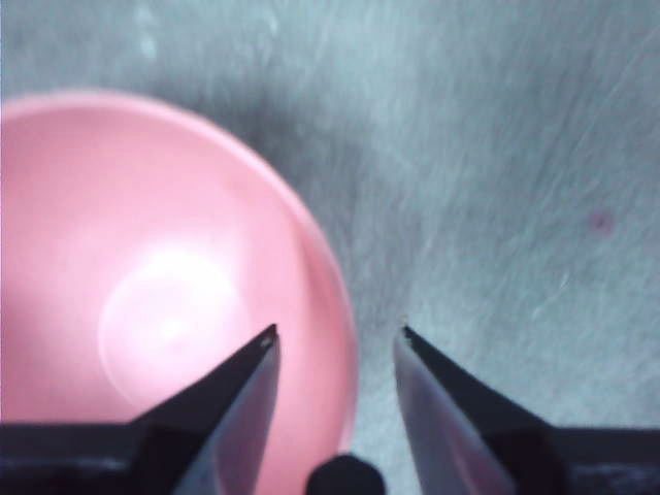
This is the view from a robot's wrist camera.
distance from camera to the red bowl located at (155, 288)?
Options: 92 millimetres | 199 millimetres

199 millimetres

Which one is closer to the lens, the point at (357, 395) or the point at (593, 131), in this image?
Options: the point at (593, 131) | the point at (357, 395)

the point at (357, 395)

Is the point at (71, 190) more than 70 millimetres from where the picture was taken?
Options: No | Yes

Yes

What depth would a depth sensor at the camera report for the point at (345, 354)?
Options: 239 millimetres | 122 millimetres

122 millimetres

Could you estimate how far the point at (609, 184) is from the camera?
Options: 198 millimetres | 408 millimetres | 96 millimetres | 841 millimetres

198 millimetres

